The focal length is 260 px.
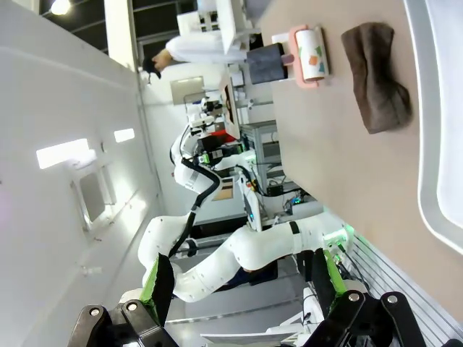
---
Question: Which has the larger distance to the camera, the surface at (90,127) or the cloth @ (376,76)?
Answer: the surface at (90,127)

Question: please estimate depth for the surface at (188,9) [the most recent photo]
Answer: approximately 5.47 m

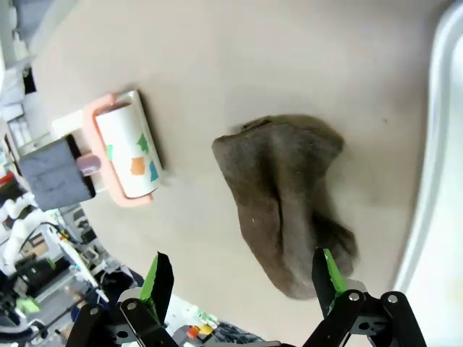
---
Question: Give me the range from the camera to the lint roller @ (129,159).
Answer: approximately 0.27 m

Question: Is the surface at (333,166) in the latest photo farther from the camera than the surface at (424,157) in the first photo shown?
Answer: no

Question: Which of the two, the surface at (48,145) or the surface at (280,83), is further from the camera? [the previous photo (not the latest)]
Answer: the surface at (48,145)

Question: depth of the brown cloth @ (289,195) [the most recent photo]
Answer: approximately 0.19 m

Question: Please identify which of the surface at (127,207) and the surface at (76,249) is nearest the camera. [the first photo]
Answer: the surface at (76,249)

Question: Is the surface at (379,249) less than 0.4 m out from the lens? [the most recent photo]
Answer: yes

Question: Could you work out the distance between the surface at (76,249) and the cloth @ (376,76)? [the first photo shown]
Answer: approximately 2.74 m

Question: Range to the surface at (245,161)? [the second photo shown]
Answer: approximately 0.20 m

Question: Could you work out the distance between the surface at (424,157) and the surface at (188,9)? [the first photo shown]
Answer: approximately 6.75 m

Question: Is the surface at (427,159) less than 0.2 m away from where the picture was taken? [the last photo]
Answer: yes

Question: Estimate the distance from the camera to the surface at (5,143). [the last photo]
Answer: approximately 1.47 m

